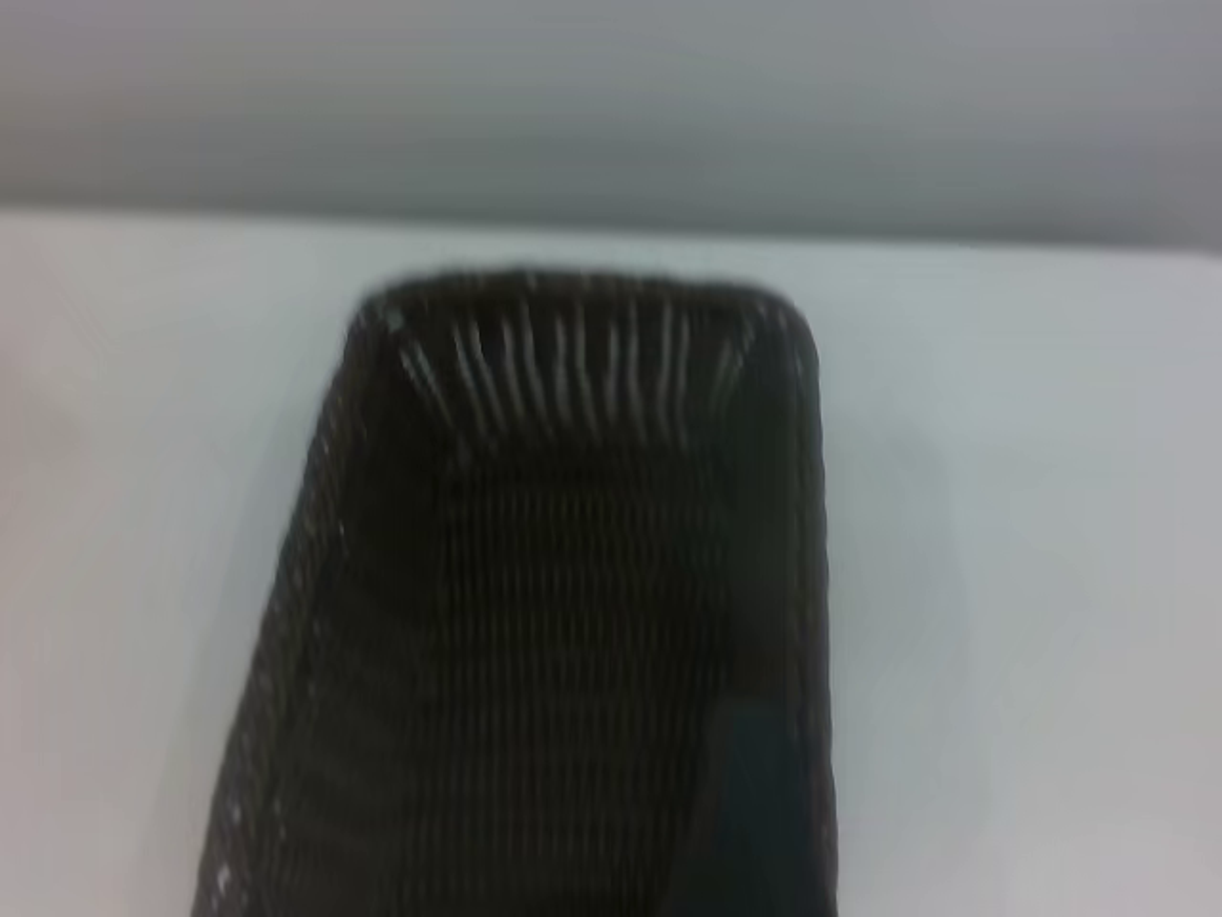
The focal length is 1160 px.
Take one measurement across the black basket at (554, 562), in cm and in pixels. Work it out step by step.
Physical size ≈ 19.9 cm
Opposite edges: (272, 595), (826, 593)
Size in the image = √((826 − 272)² + (595 − 593)²) = 554 px
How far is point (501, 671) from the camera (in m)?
0.489
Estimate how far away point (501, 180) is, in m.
0.705
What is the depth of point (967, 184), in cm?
68.6
